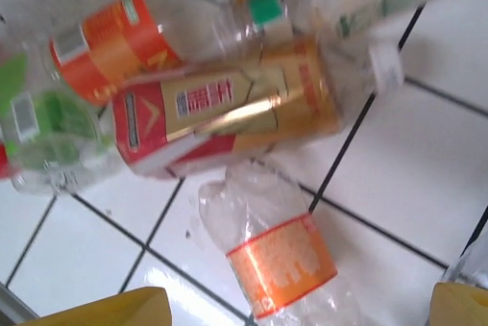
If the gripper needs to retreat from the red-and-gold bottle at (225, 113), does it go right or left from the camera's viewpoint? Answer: right
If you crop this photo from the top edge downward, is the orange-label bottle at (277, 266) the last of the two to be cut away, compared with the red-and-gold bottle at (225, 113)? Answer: yes
